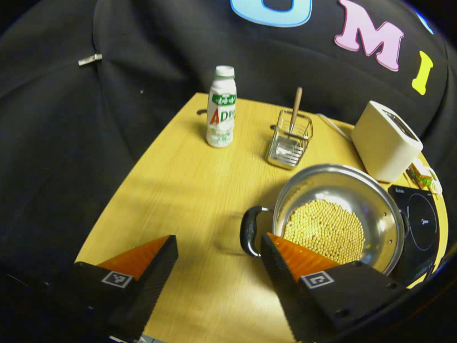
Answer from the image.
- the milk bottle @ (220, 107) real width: 54 millimeters
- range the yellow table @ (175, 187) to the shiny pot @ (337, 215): 317 millimeters
